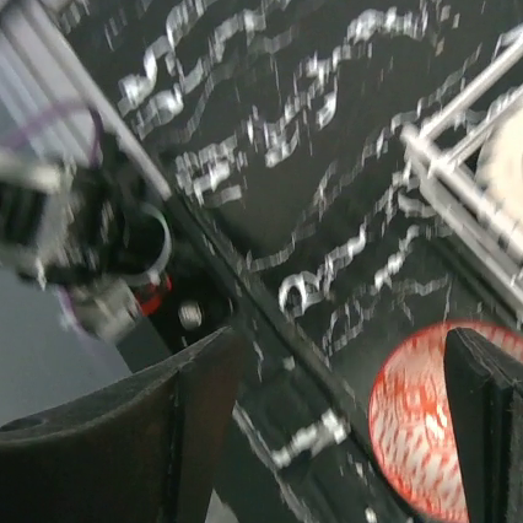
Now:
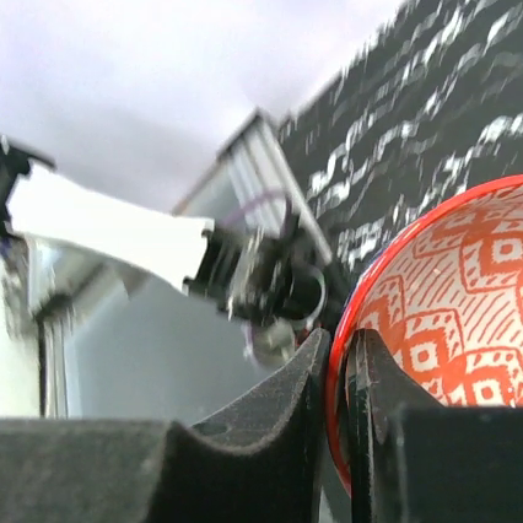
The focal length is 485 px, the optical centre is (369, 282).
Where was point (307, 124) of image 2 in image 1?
[103, 7]
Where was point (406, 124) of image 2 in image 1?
[249, 14]
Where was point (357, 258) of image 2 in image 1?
[207, 189]
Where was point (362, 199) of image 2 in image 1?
[203, 113]
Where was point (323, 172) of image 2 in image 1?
[139, 76]
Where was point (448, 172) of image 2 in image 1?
[313, 78]
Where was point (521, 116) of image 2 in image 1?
[393, 10]
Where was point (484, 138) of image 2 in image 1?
[353, 35]
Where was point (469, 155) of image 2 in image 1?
[337, 56]
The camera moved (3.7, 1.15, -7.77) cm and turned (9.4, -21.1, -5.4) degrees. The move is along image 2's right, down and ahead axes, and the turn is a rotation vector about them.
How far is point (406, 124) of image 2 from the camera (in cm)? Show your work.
Same point in image 1: (249, 14)
Lens distortion: small
Corrected for the turn = (249, 14) rotated by (-9.4, 21.1, 5.4) degrees = (452, 112)
Disparity in x = 452 − 406 = 46 px
Pixels from centre = 452 − 369 = 83 px
Depth = (focal length × move right − pixels from centre × move ahead) / disparity = (485 × 3.7 − 83 × (-7.77)) / 46 = (1794.5 − (-644.91)) / 46 = 2439.41 / 46 = 53.0 cm
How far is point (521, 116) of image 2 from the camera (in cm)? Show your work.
Same point in image 1: (393, 10)
Lens distortion: small
Corrected for the turn = (393, 10) rotated by (-9.4, 21.1, 5.4) degrees = (598, 99)
Disparity in x = 598 − 521 = 77 px
Pixels from centre = 598 − 369 = 229 px
Depth = (focal length × move right − pixels from centre × move ahead) / disparity = (485 × 3.7 − 229 × (-7.77)) / 77 = (1794.5 − (-1779.33)) / 77 = 3573.83 / 77 = 46.4 cm
